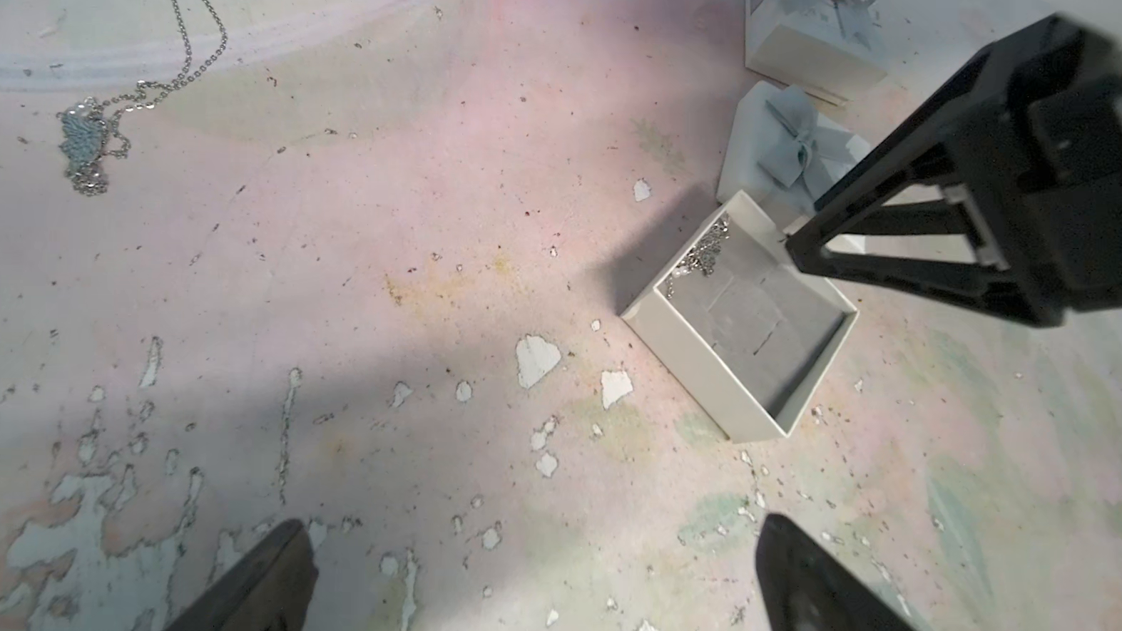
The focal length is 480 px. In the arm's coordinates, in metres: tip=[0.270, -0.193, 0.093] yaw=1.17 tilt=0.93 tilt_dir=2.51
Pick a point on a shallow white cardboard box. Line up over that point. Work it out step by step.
Shallow white cardboard box: pixel (655, 320)
Going straight down, the gripper lands at: (464, 509)
Gap right in the image ≈ 0.074 m
Gap up in the image ≈ 0.065 m
Image right, in the arm's axes = (cos(yaw), sin(yaw)) = (cos(1.17), sin(1.17)) = (0.390, 0.921)
Image up, in the arm's axes = (-sin(yaw), cos(yaw)) = (-0.921, 0.390)
Move = gap right · image right + gap up · image up = 0.074 · (0.390, 0.921) + 0.065 · (-0.921, 0.390) = (-0.031, 0.094) m
New position = tip + move = (0.270, -0.193) + (-0.031, 0.094) = (0.239, -0.099) m
Distance to move = √((-0.031)² + 0.094²) = 0.099 m
Lined up already (within 0.02 m)? 0.099 ≥ 0.02, so no
